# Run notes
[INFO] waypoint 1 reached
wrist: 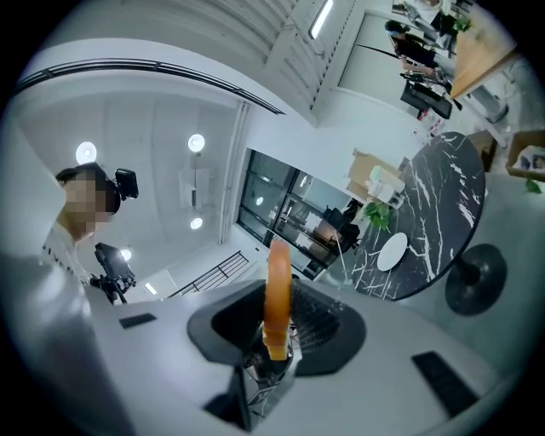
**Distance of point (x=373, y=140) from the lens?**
Depth: 2.24 m.

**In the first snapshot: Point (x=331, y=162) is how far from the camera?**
2.95 m or so.

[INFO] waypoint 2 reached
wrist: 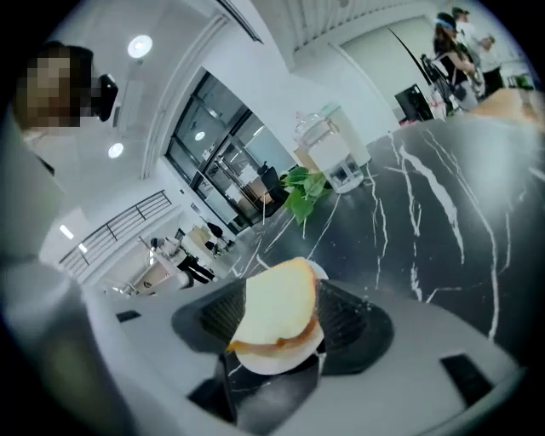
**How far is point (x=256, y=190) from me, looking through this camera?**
3.83 m or so.

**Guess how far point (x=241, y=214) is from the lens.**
It's about 4.42 m away.

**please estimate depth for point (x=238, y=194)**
Close to 4.05 m.

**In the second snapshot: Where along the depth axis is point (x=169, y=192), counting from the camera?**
Looks like 4.32 m.

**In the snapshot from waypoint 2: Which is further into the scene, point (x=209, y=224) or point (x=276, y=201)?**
Point (x=209, y=224), I'd say.

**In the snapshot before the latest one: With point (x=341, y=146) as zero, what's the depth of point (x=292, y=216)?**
About 1.79 m further away.

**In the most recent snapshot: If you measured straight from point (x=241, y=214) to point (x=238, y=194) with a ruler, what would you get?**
Around 0.73 m, point to point.

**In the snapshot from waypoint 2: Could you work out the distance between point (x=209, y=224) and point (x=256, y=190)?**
Close to 1.97 m.

